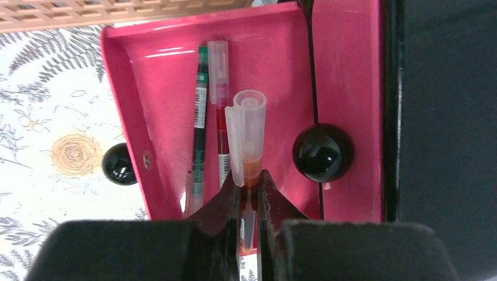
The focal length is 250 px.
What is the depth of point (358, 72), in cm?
11.2
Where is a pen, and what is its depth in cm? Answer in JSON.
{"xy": [216, 46], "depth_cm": 17.9}
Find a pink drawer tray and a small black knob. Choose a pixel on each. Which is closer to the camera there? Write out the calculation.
Pink drawer tray: pixel (149, 50), depth: about 17.5 cm
Small black knob: pixel (323, 146), depth: about 12.3 cm
Comparison: 12.3 < 17.5
Answer: small black knob
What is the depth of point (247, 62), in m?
0.19
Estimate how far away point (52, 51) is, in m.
0.21
